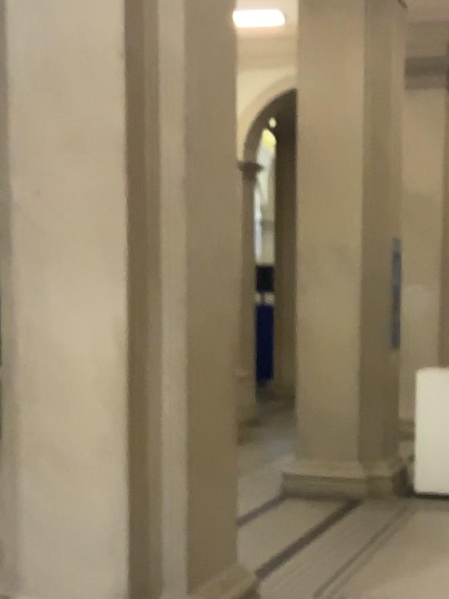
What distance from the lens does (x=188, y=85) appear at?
4755mm

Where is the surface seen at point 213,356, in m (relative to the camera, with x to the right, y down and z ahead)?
(-0.05, 0.25, 4.78)

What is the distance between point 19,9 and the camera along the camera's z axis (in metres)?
4.76

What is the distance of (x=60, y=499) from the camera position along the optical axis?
15.6 ft

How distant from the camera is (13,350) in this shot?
4.85 meters

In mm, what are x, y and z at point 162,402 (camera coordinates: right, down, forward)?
(-266, 441, 4742)

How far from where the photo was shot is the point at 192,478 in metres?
4.79

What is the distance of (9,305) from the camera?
191 inches

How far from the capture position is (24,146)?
15.6ft

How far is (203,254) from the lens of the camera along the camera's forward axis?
4.75 meters

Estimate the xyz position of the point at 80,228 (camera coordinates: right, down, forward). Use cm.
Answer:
(-60, -29, 471)

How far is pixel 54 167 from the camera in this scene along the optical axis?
4730 millimetres
